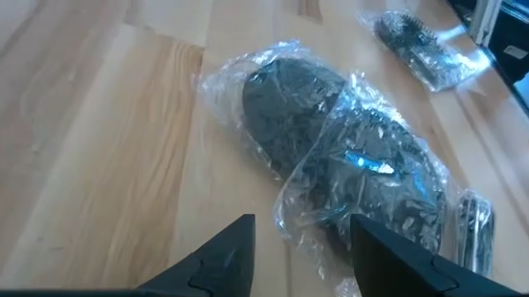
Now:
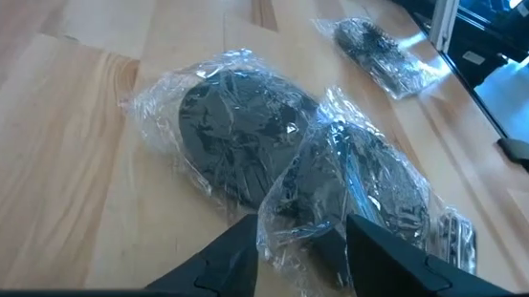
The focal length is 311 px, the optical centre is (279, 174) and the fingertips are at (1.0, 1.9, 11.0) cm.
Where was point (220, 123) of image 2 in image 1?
[276, 106]
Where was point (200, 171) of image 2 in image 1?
[262, 146]
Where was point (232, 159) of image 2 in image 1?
[288, 138]
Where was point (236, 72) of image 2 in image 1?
[288, 61]
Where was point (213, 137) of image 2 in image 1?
[271, 118]
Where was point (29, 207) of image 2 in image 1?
[128, 168]
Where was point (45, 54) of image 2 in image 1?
[130, 42]
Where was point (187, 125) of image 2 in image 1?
[248, 106]
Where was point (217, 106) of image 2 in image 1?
[273, 91]
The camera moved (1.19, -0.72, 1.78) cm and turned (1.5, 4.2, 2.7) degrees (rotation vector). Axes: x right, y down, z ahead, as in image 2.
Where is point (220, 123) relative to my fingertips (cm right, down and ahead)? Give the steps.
Match in image 1: (276, 106)
Lens distortion: small
Corrected for the turn = (276, 106) rotated by (-1.5, -4.2, -2.7) degrees = (250, 115)
Parallax in x = 250 - 220 = 30 px
Pixels from centre = 250 - 279 = -29 px
Depth = (focal length · move right - pixels from centre · move ahead) / parallax = (311 · 1.19 - (-29) · 1.78) / 30 = (370.09 - (-51.62)) / 30 = 421.71 / 30 = 14.1 cm
Right of the camera = (x - centre x) · depth / focal length = (220 - 279) · 14.1 / 311 = -2.7 cm
Down from the camera = (y - centre y) · depth / focal length = (123 - 174) · 14.1 / 311 = -2.3 cm
From the fingertips = (right, down, depth) - fingertips = (-2.7, -2.3, 14.1) - (1.0, 1.9, 11.0) = (-3.7, -4.2, 3.1) cm
Between the fingers? no
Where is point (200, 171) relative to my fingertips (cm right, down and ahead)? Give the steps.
Match in image 1: (262, 146)
Lens distortion: small
Corrected for the turn = (262, 146) rotated by (-1.5, -4.2, -2.7) degrees = (238, 155)
Parallax in x = 238 - 200 = 38 px
Pixels from centre = 238 - 279 = -41 px
Depth = (focal length · move right - pixels from centre · move ahead) / parallax = (311 · 1.19 - (-41) · 1.78) / 38 = (370.09 - (-72.98)) / 38 = 443.07 / 38 = 11.7 cm
Right of the camera = (x - centre x) · depth / focal length = (200 - 279) · 11.7 / 311 = -3.0 cm
Down from the camera = (y - centre y) · depth / focal length = (171 - 174) · 11.7 / 311 = -0.1 cm
From the fingertips = (right, down, depth) - fingertips = (-3.0, -0.1, 11.7) - (1.0, 1.9, 11.0) = (-4.0, -2.0, 0.7) cm
Between the fingers? maybe
